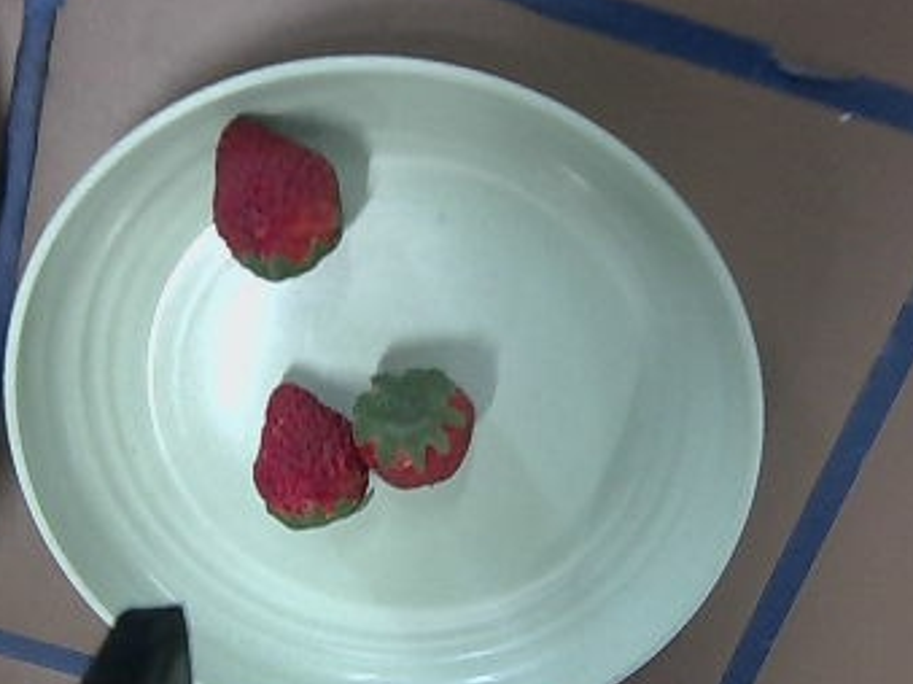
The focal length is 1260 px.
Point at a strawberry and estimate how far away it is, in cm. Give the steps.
Position in the image: (278, 192)
Endpoints: (277, 133), (277, 278)
Span in the image = 278 - 133 = 145 px
Actual span ≈ 3.5 cm
Depth = focal length * actual span / span in the image = 1260 * 3.5 / 145 = 30.4 cm
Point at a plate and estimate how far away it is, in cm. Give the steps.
Position in the image: (513, 254)
Endpoints: (6, 399), (760, 399)
Span in the image = 760 - 6 = 754 px
Actual span ≈ 19.5 cm
Depth = focal length * actual span / span in the image = 1260 * 19.5 / 754 = 32.6 cm
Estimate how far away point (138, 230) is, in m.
0.319
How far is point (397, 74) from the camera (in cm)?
29.1
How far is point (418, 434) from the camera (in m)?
0.321
